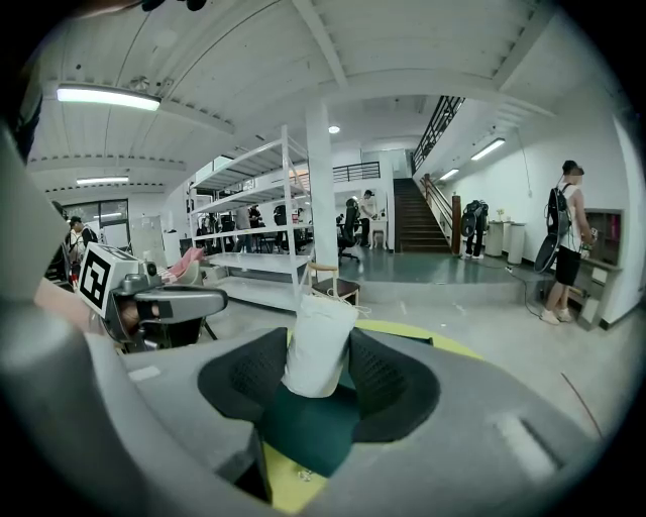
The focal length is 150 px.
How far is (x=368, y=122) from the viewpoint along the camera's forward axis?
16.314 feet

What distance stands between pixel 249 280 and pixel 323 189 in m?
1.898

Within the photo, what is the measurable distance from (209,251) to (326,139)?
345.0cm

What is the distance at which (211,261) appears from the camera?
203.4cm

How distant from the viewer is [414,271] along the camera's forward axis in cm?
202.7

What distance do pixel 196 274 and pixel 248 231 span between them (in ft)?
2.264

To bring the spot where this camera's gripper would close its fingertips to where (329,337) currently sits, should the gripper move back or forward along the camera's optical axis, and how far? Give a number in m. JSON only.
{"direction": "back", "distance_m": 0.025}

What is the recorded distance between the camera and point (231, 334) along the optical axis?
1.391m

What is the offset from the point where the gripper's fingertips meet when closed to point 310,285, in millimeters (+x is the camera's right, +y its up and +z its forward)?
(-80, -249, 1410)

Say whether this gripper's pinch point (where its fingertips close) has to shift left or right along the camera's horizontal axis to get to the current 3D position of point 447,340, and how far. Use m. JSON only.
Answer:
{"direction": "right", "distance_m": 0.345}

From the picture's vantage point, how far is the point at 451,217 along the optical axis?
9.356 ft

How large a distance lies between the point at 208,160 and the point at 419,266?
4443 mm

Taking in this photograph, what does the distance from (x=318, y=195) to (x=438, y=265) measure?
2.203m

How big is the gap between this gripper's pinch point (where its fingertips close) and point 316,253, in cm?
174.9

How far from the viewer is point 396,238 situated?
3.190m

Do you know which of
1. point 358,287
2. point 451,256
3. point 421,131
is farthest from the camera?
point 421,131

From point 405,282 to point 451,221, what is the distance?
280.3 centimetres

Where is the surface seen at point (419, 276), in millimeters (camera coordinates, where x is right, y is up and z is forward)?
(1332, -277, 1807)

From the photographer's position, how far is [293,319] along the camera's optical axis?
1.662 metres

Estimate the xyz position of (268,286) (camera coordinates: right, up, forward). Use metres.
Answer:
(-0.739, -0.459, 2.177)

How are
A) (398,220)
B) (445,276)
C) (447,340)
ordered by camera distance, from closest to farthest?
1. (447,340)
2. (445,276)
3. (398,220)

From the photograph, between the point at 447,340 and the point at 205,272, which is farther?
the point at 205,272

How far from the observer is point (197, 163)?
2564 mm

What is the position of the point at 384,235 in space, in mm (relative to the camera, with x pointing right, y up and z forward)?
(1685, 506, 3763)

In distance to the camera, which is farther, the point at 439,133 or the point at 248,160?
the point at 439,133

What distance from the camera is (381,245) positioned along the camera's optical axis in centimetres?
399.2

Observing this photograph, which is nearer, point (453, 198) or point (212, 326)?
point (212, 326)
